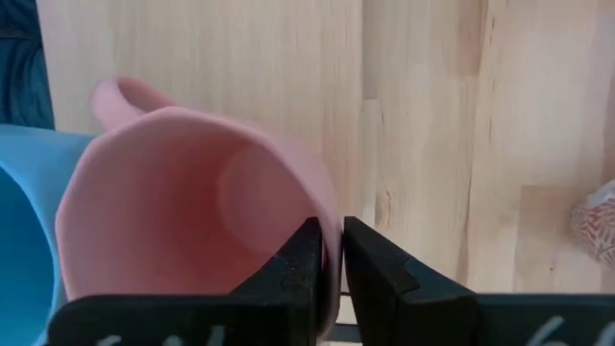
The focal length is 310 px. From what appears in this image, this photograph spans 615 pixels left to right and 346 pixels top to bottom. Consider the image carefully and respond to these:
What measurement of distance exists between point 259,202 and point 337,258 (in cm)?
7.1

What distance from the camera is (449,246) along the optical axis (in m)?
0.325

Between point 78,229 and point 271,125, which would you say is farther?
point 271,125

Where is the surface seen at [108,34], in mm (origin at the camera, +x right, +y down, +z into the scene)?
(-124, -87, 190)

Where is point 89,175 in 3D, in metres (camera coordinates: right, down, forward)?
(-0.069, 0.000, 0.097)

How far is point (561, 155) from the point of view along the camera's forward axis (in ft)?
0.965

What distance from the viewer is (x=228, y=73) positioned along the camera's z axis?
0.184 m

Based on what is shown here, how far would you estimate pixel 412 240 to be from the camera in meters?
0.330

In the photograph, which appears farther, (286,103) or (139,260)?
(286,103)

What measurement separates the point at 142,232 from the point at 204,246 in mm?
33

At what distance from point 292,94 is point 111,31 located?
120 millimetres

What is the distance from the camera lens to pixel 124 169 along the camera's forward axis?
0.352 feet

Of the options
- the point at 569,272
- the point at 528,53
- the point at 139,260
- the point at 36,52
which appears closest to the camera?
the point at 139,260

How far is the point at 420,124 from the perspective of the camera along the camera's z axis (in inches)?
12.15

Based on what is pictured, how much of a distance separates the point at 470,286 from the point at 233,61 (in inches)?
12.71

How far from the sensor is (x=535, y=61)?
0.284 meters

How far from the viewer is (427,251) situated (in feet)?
1.082

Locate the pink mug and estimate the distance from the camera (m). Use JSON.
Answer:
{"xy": [183, 212], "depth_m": 0.145}
